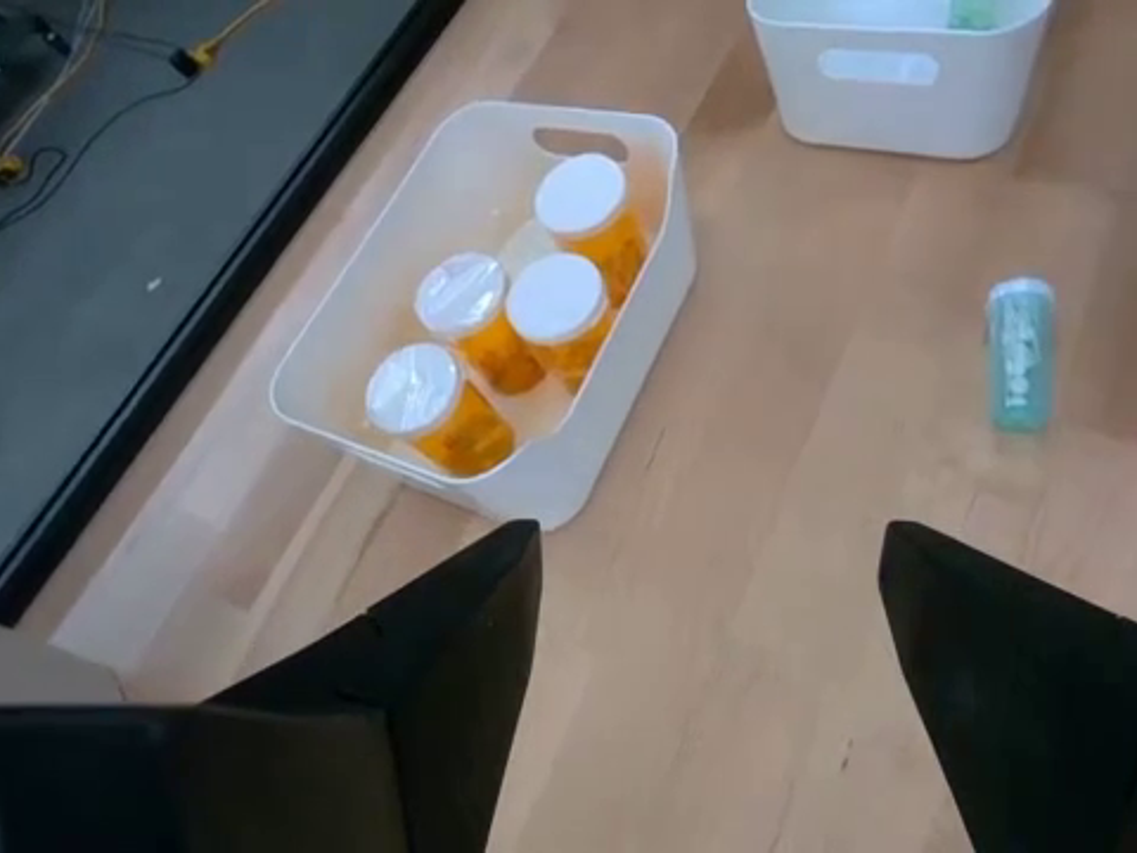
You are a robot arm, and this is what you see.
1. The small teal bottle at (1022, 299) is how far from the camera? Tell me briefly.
The small teal bottle at (1022, 299) sits 33.3 centimeters from the camera.
